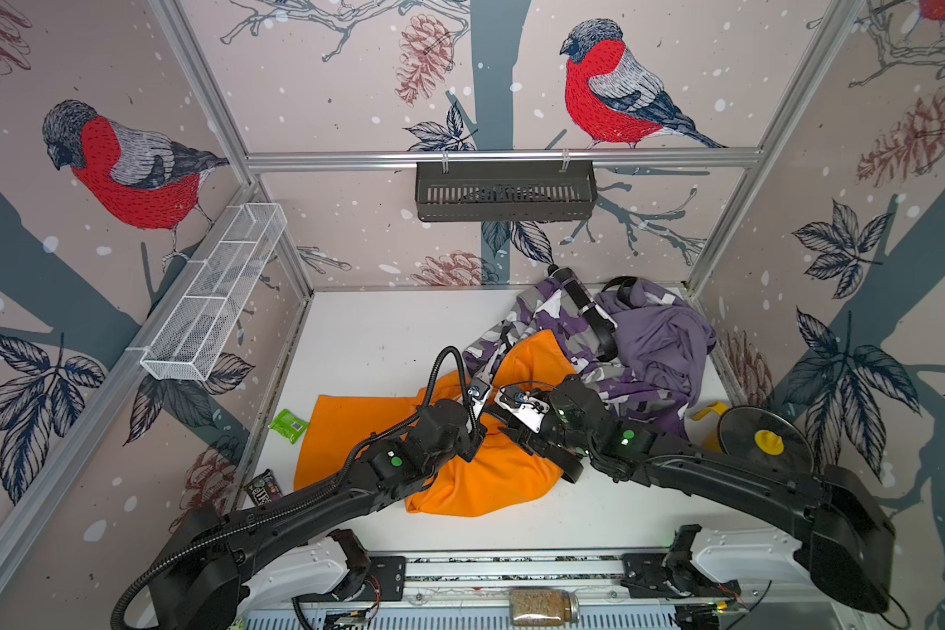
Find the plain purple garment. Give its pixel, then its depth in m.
(665, 344), 1.013 m
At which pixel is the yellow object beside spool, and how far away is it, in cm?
(719, 408), 84.9 cm
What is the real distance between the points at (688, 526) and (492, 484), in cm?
34.6
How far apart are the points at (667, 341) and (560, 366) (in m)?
0.290
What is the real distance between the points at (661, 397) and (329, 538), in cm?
72.7
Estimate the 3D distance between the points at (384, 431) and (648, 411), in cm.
64.8
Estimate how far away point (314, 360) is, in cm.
106.9
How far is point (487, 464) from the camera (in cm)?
81.4
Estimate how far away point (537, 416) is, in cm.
68.2
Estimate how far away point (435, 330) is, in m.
1.118
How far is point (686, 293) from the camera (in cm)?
126.0
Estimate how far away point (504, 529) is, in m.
0.814
